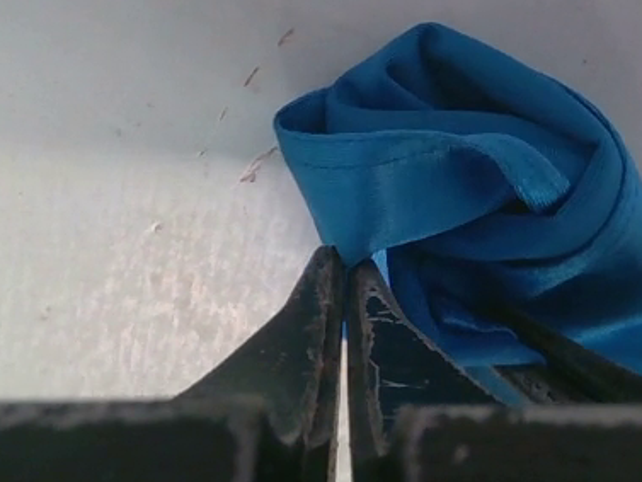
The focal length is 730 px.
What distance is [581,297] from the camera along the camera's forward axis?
166mm

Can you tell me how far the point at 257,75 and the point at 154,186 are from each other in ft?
0.111

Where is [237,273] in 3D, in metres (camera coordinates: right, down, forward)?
(-0.020, 0.007, 0.179)

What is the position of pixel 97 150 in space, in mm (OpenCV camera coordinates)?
(-48, -20, 159)

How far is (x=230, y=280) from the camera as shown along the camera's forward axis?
179mm

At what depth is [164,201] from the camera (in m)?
0.167

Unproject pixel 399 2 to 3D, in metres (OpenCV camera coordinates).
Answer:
(0.017, -0.053, 0.157)

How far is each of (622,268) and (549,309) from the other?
0.064 feet

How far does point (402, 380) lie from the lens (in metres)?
0.085

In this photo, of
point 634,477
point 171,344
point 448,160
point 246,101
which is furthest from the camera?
point 171,344

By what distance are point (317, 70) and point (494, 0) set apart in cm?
4.4

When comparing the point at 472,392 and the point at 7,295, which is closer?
the point at 472,392

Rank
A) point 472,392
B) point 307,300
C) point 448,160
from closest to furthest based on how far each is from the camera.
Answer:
point 472,392 < point 307,300 < point 448,160

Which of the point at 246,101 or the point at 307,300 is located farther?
the point at 246,101

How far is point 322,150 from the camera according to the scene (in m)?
0.135

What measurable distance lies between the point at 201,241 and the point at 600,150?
9.1 centimetres

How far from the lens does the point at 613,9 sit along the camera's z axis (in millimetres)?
168

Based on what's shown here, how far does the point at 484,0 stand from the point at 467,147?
1.73 inches

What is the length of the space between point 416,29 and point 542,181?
45mm

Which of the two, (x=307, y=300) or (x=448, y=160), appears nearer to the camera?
(x=307, y=300)

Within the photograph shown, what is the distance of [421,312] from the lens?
0.153 m

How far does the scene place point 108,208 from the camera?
16.5cm

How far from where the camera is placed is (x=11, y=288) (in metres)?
0.169
